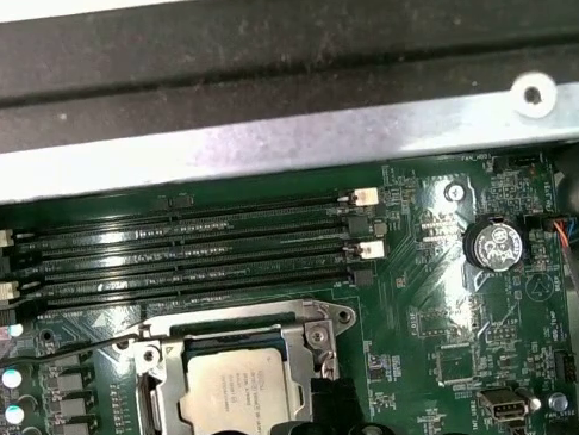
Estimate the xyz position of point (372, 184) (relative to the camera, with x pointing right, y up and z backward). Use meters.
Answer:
(0.035, 0.014, -0.198)

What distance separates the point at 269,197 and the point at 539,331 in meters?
0.13

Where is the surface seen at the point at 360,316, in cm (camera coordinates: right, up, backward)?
(3.0, -4.2, -20.0)

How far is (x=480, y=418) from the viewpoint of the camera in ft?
0.66

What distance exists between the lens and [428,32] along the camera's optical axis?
47 millimetres

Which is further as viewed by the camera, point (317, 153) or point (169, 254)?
point (169, 254)

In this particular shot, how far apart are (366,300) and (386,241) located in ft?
0.09

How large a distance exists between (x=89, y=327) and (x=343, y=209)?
11.8cm

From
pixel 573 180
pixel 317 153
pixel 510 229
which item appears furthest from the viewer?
pixel 573 180

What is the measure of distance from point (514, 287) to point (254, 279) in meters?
0.11

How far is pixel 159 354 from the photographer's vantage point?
0.19 meters

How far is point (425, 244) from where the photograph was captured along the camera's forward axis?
0.652 ft

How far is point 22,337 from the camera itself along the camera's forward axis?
0.20 metres

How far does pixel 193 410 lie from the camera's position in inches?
7.62

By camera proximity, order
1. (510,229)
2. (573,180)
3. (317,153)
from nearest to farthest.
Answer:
(317,153) → (510,229) → (573,180)

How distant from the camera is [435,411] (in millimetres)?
201

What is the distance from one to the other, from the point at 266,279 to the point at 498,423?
0.12 metres

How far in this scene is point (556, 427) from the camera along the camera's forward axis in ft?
0.65

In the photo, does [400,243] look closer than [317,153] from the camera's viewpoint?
No

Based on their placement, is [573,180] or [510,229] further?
[573,180]

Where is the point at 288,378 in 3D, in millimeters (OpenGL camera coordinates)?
(0, -66, -194)

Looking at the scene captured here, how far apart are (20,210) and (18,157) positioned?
0.561ft

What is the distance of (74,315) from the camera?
0.657ft
